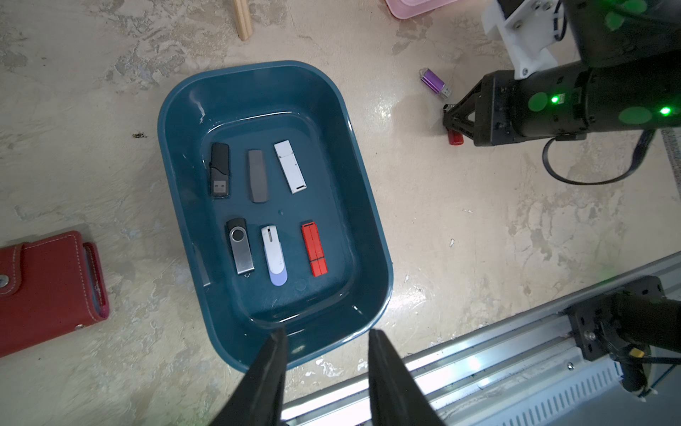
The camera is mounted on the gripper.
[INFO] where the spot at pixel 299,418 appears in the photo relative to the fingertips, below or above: below
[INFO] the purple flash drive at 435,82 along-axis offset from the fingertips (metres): 0.31
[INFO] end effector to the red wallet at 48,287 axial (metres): 0.09
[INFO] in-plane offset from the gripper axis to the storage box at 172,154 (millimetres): left by 132, up by 35
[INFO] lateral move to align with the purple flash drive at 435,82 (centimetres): right by 15
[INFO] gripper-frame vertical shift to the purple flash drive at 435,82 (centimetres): up by 8
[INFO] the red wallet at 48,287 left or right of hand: left
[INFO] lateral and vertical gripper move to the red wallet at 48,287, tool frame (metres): left by 0.24, down by 0.06
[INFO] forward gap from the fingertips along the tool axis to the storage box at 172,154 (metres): 0.13
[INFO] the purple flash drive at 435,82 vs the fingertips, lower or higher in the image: higher
